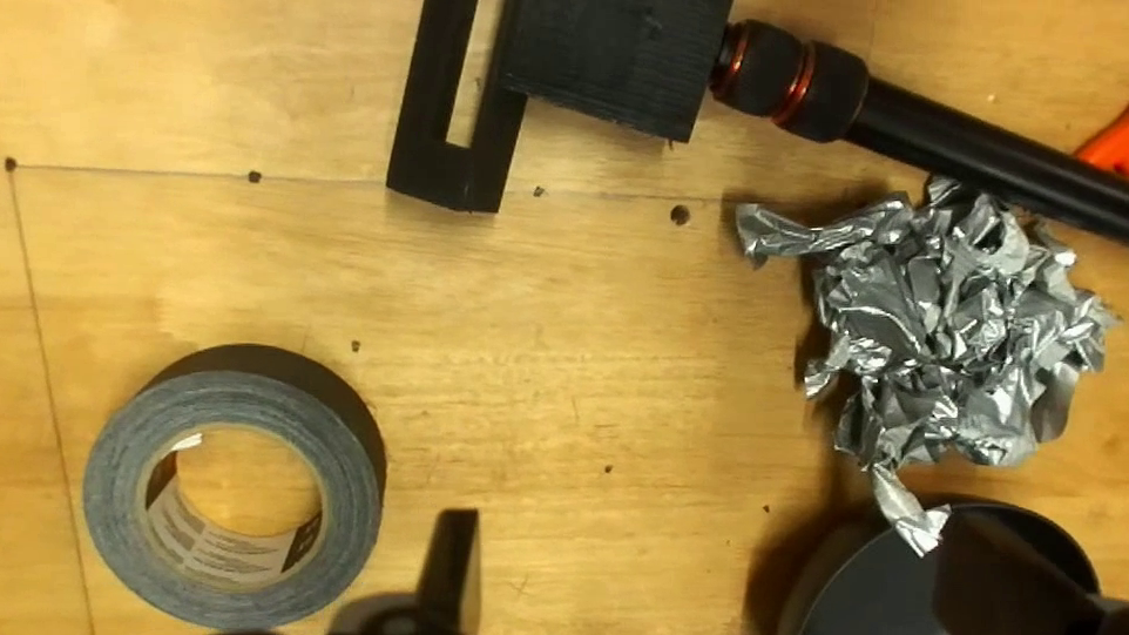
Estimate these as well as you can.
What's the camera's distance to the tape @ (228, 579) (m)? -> Depth: 0.401 meters.
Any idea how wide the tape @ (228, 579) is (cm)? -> About 13.4 centimeters.
